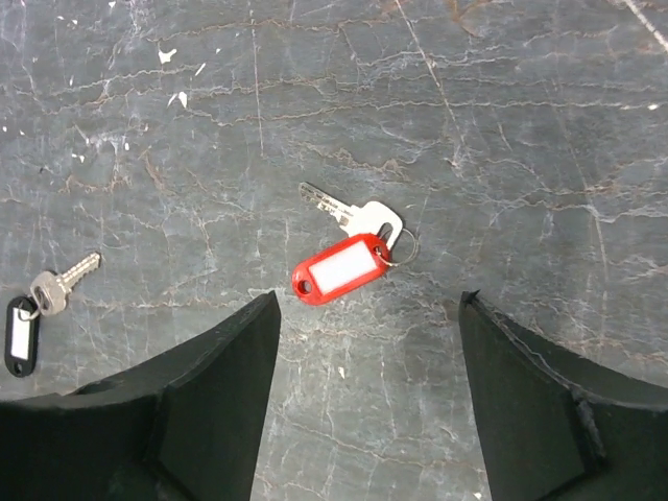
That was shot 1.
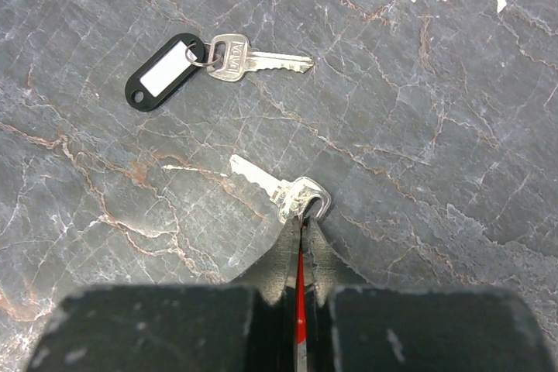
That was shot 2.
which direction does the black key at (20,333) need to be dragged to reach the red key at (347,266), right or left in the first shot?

right

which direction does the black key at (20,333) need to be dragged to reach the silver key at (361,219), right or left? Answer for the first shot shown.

right

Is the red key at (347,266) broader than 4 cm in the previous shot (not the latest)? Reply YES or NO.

NO

